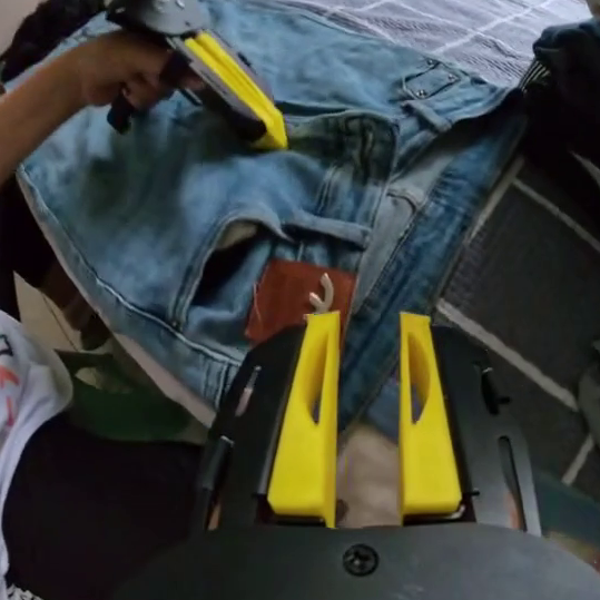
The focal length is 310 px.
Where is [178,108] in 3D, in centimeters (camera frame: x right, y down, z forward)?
(-13.2, -18.9, 28.0)

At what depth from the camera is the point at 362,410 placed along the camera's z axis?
20.0 cm

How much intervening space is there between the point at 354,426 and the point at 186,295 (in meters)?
0.145

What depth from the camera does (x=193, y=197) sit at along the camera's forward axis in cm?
22.5

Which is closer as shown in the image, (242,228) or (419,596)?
(419,596)

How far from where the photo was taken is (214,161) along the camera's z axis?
235 millimetres

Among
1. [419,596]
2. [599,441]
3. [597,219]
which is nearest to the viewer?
[419,596]

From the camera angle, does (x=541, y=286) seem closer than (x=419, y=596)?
No

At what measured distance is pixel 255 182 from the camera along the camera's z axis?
8.83 inches

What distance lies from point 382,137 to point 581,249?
0.715ft

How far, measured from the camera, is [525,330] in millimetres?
201

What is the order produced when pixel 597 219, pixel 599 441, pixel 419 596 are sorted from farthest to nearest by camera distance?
pixel 597 219
pixel 599 441
pixel 419 596

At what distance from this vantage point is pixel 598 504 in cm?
13.6

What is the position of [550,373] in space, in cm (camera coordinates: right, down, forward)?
(19.1, 5.6, 18.5)

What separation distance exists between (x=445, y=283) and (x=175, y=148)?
26.6 cm

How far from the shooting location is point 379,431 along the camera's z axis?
0.198m

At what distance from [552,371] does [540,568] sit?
220 millimetres

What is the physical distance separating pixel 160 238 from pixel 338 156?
0.153 metres

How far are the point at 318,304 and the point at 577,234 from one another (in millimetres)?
263

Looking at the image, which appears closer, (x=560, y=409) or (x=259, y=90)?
(x=560, y=409)

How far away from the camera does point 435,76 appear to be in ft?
0.956

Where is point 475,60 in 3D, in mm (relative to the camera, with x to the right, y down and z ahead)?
(229, -361, 333)

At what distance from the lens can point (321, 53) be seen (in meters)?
0.334
